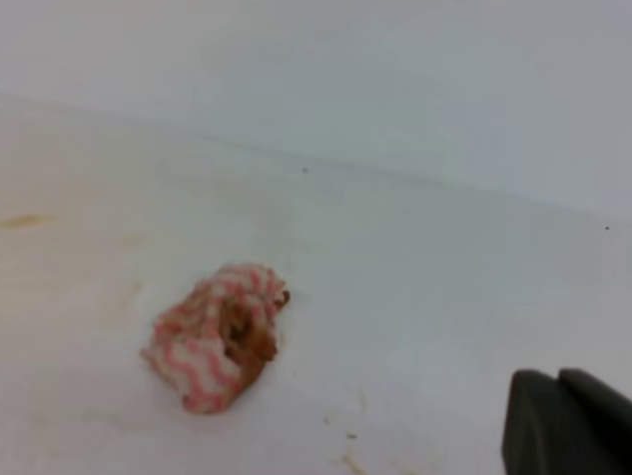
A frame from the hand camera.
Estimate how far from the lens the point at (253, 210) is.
52.0 cm
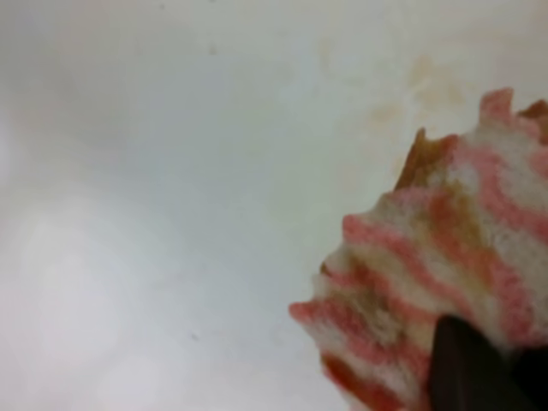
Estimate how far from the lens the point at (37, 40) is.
29.5 cm
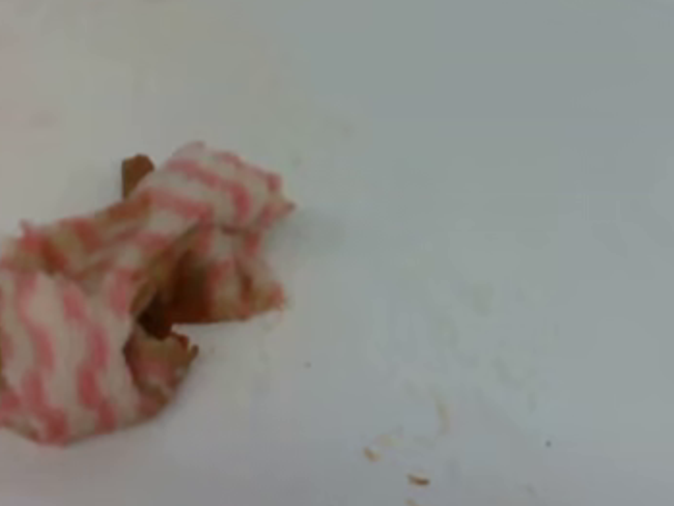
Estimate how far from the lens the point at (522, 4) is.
56.8 cm
